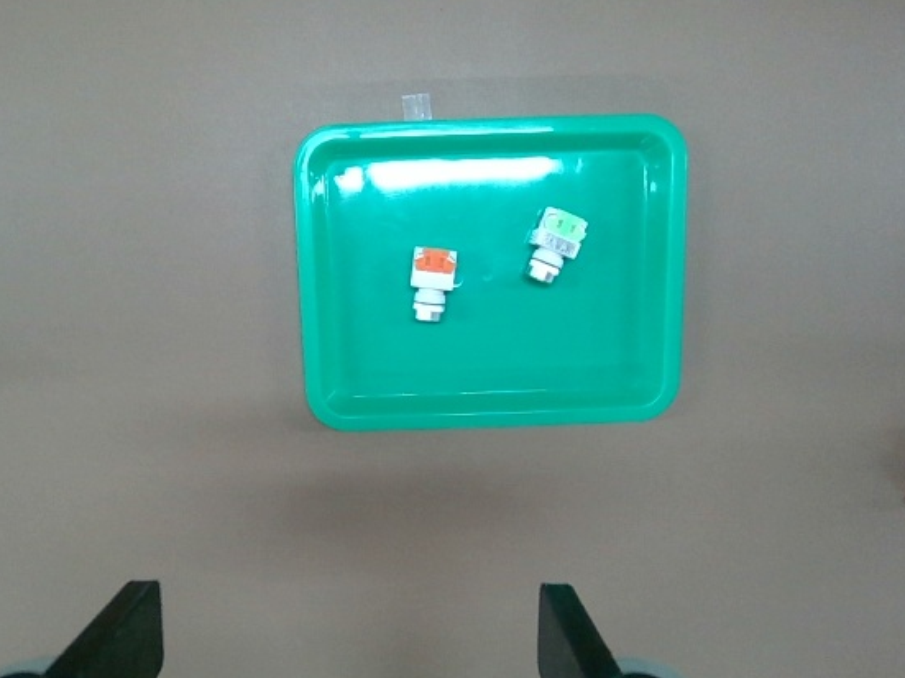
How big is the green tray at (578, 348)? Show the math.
Physical span ≈ 33.3 cm
Edge pixels: (299, 279), (681, 266)
Apparent span = √((681 - 299)² + (279 - 266)²) = 382 px
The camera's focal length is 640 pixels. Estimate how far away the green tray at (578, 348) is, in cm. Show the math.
Distance from the camera = focal length · physical span / apparent span = 640 · 33.3 / 382 = 55.8 cm
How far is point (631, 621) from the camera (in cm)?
63.2
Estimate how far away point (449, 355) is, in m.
0.591
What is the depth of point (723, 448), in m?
0.604
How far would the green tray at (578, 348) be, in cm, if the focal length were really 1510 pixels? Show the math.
Distance from the camera = focal length · physical span / apparent span = 1510 · 33.3 / 382 = 131.6 cm
